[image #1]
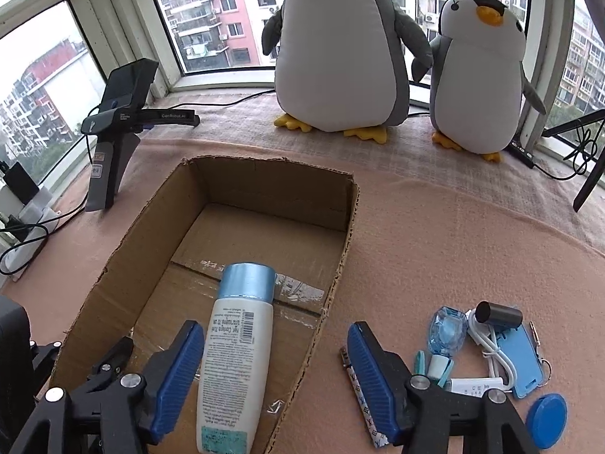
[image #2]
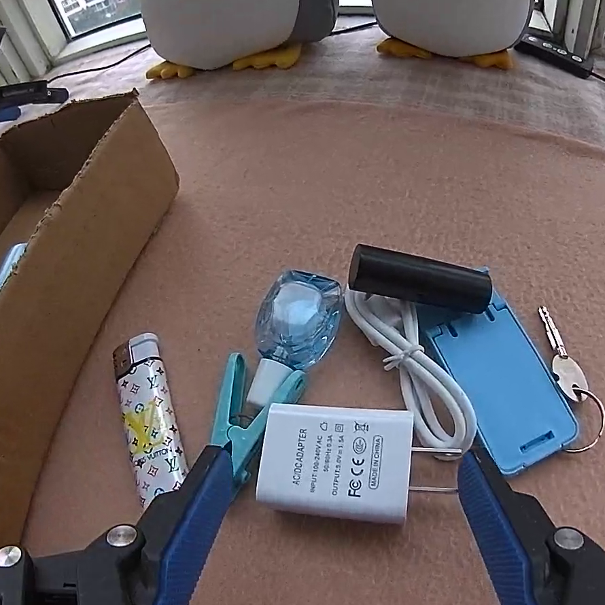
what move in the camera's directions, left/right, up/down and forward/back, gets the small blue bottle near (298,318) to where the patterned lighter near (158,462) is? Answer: left 5.1 cm, then down 5.3 cm, then back 1.4 cm
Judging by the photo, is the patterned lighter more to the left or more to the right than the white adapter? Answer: left
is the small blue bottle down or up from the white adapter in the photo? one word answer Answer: up
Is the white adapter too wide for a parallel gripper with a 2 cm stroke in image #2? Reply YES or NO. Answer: YES
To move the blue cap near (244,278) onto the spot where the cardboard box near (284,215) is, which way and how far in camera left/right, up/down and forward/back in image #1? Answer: right 3.1 cm, then up 5.4 cm, then forward 5.9 cm
